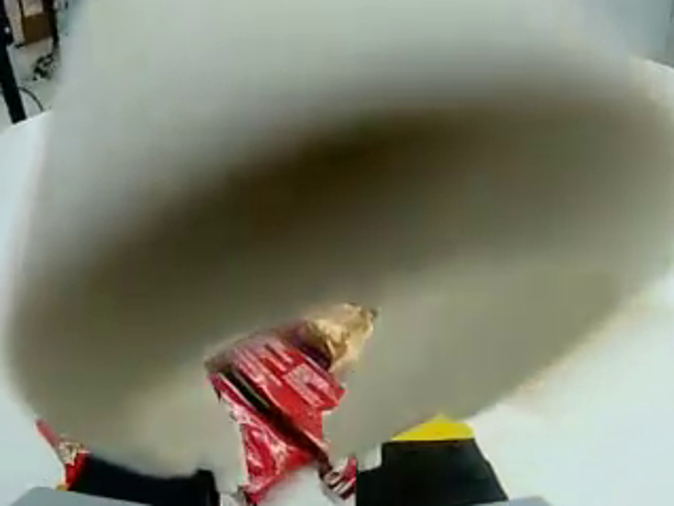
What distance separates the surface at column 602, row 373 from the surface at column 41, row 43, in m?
about 5.001 m
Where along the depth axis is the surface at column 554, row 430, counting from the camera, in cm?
about 17.1 cm
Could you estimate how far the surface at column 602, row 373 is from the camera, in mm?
about 190 mm
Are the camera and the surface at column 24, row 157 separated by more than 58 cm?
no
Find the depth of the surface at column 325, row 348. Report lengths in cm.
about 19.5 cm
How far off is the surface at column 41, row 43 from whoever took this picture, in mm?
about 3450 mm
